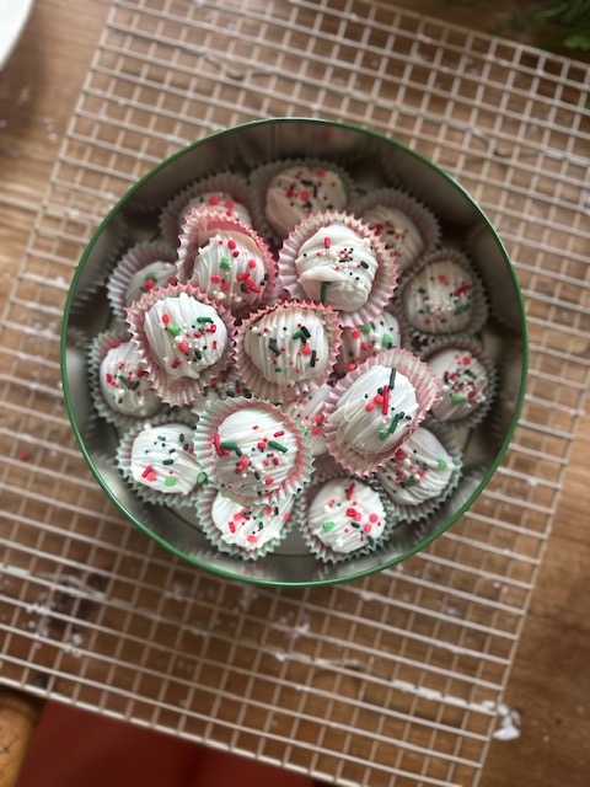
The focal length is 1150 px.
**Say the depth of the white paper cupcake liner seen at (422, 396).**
45.8 cm.

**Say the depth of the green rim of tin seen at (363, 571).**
44.4 cm.

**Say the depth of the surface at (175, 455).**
46.6 cm.

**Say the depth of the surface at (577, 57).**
51.5 cm.

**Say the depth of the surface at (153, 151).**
49.9 cm.

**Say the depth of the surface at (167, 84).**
50.1 cm.

